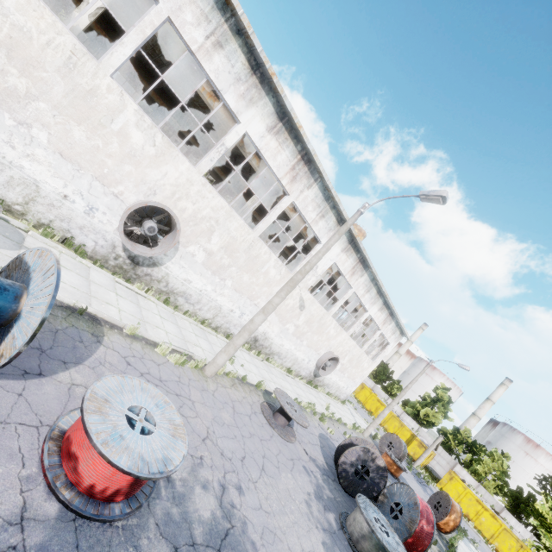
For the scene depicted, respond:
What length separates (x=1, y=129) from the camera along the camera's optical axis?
26.0ft

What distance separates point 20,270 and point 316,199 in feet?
42.0

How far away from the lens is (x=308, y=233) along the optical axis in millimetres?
19719

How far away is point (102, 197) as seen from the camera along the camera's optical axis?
9.92 m

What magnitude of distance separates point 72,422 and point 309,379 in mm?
20829

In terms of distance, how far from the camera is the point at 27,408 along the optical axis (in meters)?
4.48

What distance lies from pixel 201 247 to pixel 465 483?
42189 mm

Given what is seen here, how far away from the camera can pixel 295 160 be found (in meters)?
13.2

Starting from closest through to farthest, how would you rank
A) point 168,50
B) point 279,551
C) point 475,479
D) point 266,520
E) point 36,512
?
point 36,512 → point 279,551 → point 266,520 → point 168,50 → point 475,479

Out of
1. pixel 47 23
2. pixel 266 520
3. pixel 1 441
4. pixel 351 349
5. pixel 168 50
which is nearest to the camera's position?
pixel 1 441

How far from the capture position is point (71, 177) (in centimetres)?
920

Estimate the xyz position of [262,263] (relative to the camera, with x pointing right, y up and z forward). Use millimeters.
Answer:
(-731, 684, 15102)

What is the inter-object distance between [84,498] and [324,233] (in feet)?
48.7

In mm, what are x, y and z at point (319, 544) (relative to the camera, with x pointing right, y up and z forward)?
(1168, -7202, 7398)

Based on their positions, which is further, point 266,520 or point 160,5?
point 160,5

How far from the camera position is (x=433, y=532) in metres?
10.2

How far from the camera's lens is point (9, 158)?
8266 millimetres

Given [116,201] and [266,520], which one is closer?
[266,520]

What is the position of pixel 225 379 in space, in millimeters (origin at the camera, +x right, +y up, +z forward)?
(-2068, -4260, 11312)

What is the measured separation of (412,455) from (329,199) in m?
36.5

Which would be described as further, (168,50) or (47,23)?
(168,50)

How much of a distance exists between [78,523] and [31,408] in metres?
1.94

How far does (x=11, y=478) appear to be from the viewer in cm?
363
